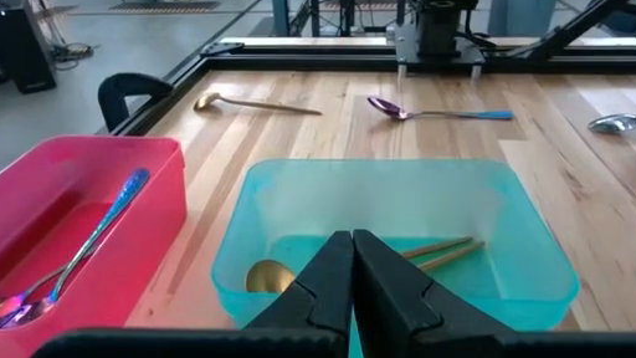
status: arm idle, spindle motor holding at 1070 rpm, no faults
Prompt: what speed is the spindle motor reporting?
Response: 1070 rpm

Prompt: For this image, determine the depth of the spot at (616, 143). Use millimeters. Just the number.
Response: 422

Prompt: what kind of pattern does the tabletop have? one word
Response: woodgrain

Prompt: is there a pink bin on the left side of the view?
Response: yes, there is

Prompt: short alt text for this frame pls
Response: Robot gripper over bins and colorful spoons

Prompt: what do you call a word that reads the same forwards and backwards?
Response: a palindrome

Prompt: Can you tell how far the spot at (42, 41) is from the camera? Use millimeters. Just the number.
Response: 2960

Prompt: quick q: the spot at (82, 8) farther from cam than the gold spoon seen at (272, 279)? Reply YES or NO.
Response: YES.

